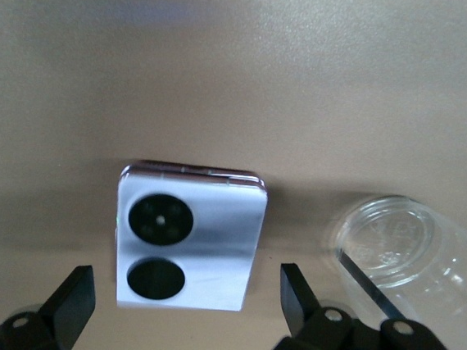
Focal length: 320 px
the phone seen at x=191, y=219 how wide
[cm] 7.2
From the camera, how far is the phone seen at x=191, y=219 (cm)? 15.8
